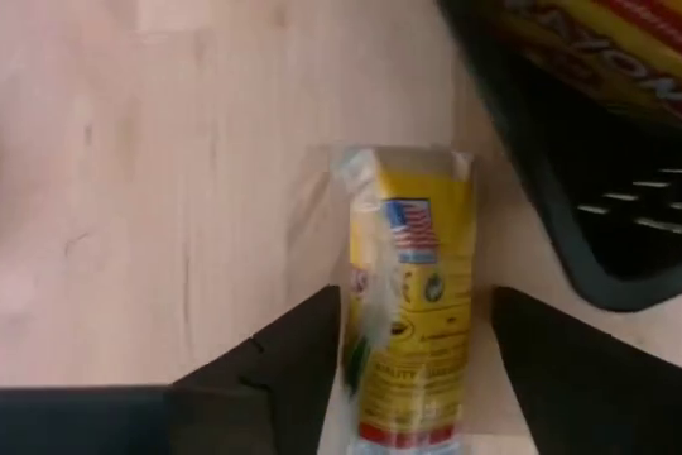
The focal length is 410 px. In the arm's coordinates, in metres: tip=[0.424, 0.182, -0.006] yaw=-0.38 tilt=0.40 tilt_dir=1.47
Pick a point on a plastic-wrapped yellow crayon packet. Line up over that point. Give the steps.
Plastic-wrapped yellow crayon packet: at (407, 297)
Spot straight below the gripper: (427, 299)
Offset right in the image ≈ -0.004 m
Offset up in the image ≈ 0.004 m
Image right, in the arm's axes = (cos(yaw), sin(yaw)) = (cos(-0.38), sin(-0.38)) = (0.929, -0.371)
Image up, in the arm's axes = (-sin(yaw), cos(yaw)) = (0.371, 0.929)
Move = offset right × image right + offset up × image up = -0.004 × (0.929, -0.371) + 0.004 × (0.371, 0.929) = (-0.002, 0.005) m
New position = tip + move = (0.424, 0.182) + (-0.002, 0.005) = (0.422, 0.187) m
Distance to move = √((-0.002)² + 0.005²) = 0.005 m
Lined up to begin with (within 0.02 m)? 0.005 < 0.02, so yes
